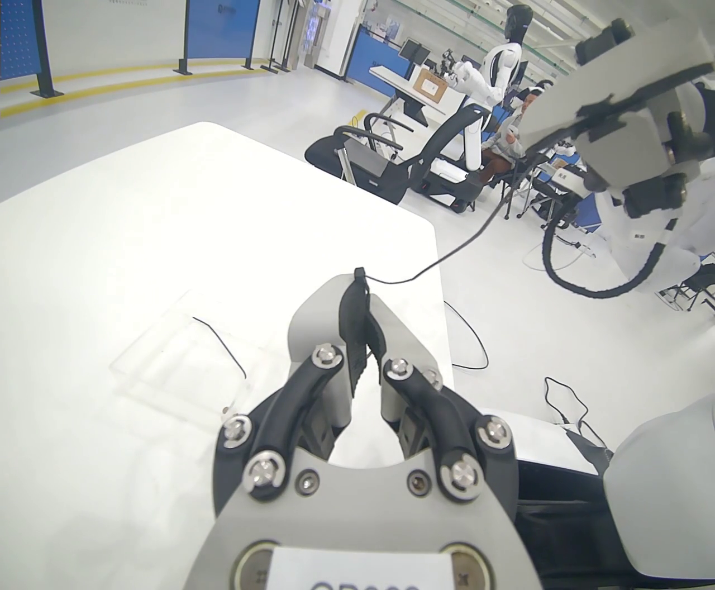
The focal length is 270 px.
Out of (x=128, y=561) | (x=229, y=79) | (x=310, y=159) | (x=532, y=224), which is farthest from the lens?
(x=532, y=224)

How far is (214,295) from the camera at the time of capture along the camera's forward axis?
0.304 meters

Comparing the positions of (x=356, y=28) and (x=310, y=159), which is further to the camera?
(x=356, y=28)

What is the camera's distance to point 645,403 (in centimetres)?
167.0

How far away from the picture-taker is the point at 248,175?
0.504m

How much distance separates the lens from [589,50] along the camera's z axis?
0.099 metres

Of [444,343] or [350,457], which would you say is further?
[444,343]

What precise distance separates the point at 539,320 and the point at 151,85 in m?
3.549

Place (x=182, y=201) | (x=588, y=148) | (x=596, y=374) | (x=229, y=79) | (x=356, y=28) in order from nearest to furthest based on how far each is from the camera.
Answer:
1. (x=588, y=148)
2. (x=182, y=201)
3. (x=596, y=374)
4. (x=229, y=79)
5. (x=356, y=28)

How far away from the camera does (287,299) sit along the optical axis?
1.125 feet

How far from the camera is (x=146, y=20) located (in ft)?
6.020

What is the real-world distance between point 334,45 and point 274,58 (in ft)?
4.541

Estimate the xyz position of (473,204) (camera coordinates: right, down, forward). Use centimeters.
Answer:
(120.4, -99.8, 292.0)

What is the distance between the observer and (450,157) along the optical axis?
8.682 ft

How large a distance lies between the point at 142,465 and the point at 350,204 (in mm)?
530

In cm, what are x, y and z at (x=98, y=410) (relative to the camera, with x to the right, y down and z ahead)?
(-20.7, 9.0, 19.3)

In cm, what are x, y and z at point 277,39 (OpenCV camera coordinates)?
(-123.0, -358.9, 354.4)

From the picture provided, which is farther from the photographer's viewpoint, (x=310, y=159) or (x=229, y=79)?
(x=229, y=79)

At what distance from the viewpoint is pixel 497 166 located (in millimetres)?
2779

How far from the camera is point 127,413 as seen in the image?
20.0 centimetres

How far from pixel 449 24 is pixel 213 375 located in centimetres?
656.3

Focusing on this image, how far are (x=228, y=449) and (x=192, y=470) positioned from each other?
18.6 cm

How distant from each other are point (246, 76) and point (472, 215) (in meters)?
3.114
